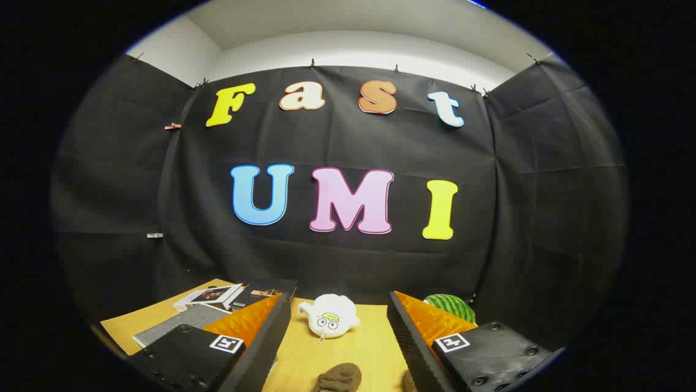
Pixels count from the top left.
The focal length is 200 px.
**Question:** Distance of the cloth wall at (338,260) from the lens?
**Answer:** 84.1cm

**Question:** For point (502,131) and point (361,320), how much farther from the camera is the first?
**Answer:** 30.7cm

**Question:** Of the table at (368,358) and point (278,188), which sits deeper in the scene?
**Answer:** point (278,188)

**Question:** Estimate the real-world distance between the cloth wall at (338,260) and the table at (368,358).
**Answer:** 52.4cm

**Question:** How far away does point (222,218) sit from the point where this was shot?
**Answer:** 86.5cm

**Question:** How much farther away does point (348,179) sit than point (466,305)?
**Answer:** 45.0cm

